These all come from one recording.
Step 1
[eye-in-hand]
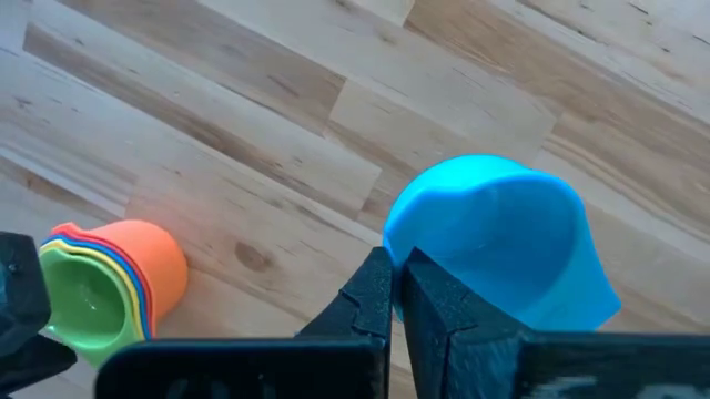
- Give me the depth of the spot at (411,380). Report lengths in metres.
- 0.290 m.
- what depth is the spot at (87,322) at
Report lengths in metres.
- 0.248 m.
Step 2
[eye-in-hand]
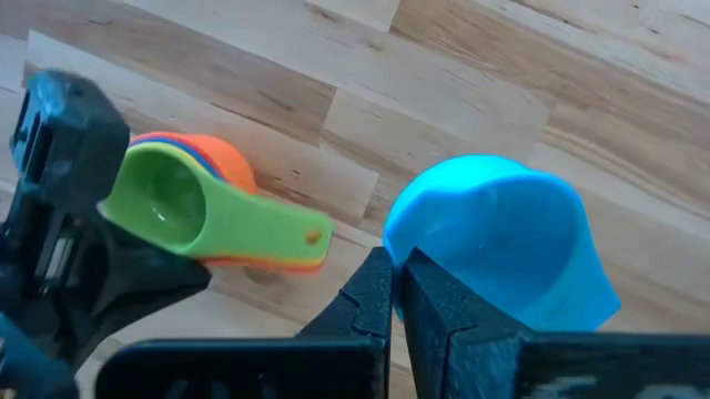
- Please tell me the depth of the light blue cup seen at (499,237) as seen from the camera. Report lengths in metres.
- 0.129 m.
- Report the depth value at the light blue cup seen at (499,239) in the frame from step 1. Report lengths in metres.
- 0.130 m.
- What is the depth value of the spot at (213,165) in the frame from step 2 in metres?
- 0.208 m.
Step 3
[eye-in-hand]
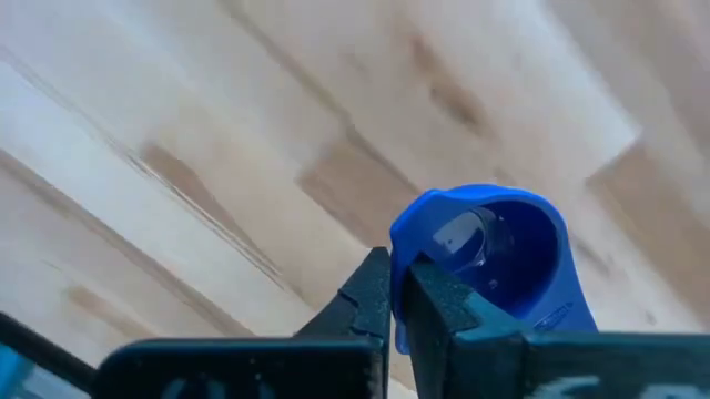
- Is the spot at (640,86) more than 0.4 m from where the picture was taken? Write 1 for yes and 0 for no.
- 0
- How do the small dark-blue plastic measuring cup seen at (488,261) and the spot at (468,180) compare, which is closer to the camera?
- The small dark-blue plastic measuring cup seen at (488,261).
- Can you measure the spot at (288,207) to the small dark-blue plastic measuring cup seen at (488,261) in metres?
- 0.103 m.
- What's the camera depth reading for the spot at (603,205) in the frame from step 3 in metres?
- 0.180 m.
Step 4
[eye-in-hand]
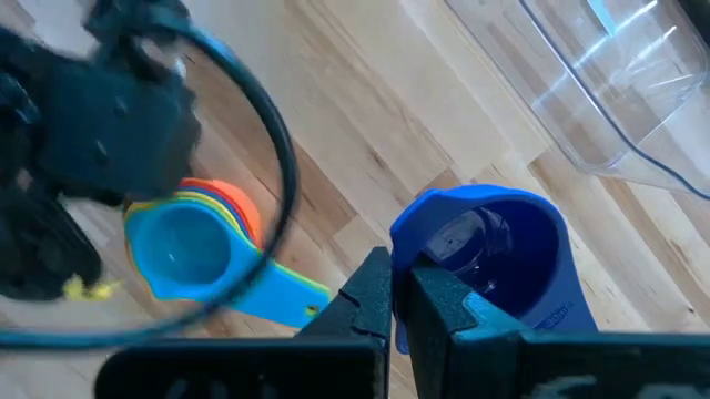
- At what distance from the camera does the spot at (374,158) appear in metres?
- 0.298 m.
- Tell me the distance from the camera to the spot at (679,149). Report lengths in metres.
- 0.315 m.
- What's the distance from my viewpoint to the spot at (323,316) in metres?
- 0.064 m.
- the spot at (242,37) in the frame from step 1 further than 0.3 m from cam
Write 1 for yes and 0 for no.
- 0
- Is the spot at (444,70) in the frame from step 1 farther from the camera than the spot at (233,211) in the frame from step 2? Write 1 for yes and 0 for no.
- 1
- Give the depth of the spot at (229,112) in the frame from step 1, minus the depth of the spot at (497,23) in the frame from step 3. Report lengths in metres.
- 0.107 m.
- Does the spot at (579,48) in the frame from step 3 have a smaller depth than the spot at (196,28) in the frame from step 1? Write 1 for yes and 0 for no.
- 1
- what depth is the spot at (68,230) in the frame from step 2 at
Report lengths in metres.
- 0.144 m.
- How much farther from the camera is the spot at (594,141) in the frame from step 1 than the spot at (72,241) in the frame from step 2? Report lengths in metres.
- 0.087 m.
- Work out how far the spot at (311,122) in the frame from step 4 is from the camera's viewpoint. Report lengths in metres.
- 0.291 m.
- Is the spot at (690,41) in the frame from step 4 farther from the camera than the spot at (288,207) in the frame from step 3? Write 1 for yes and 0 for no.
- 1
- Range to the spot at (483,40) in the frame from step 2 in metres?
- 0.228 m.
